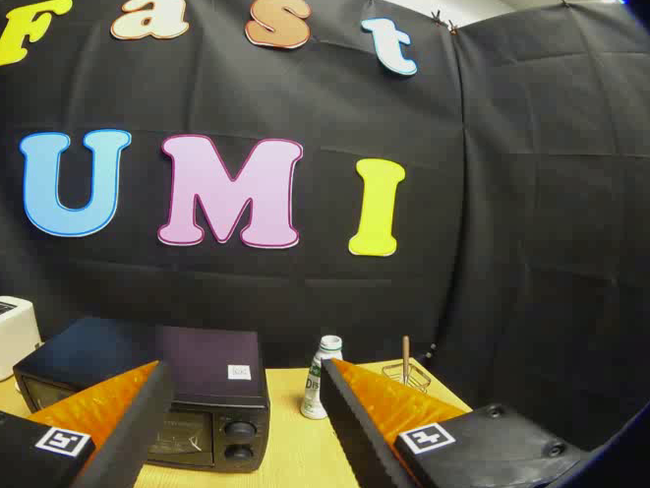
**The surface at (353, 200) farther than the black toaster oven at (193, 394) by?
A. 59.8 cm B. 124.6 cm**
A

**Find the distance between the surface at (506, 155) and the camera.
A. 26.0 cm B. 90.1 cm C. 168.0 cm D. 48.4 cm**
B

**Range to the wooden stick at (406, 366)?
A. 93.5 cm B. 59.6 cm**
B

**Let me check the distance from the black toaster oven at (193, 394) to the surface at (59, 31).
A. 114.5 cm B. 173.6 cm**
A

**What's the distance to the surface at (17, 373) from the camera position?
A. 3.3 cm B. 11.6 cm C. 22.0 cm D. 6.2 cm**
C

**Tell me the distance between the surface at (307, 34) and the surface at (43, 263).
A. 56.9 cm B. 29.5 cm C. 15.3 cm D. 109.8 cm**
D

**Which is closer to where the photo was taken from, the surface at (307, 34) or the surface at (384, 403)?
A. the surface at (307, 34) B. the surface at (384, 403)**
B

